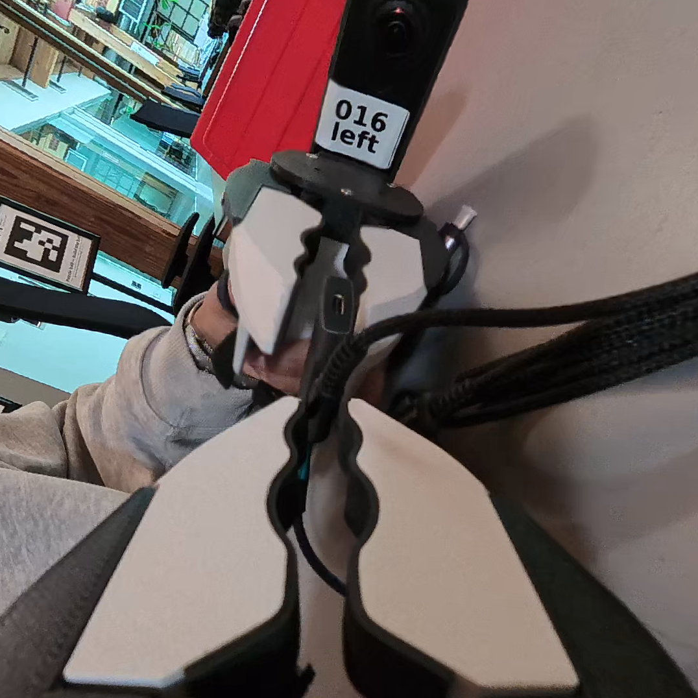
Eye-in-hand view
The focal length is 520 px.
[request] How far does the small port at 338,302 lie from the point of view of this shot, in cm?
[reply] Depth: 14.9 cm.
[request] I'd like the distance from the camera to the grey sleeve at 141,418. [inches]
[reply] It's roughly 14.1 in from the lens.
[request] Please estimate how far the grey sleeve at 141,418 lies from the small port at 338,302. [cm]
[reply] I'd say 26.3 cm.
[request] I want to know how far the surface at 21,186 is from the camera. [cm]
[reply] The camera is 174.7 cm from the surface at 21,186.
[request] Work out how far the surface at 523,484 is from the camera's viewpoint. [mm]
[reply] Somewhere near 158 mm.
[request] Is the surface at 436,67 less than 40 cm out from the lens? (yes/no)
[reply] yes
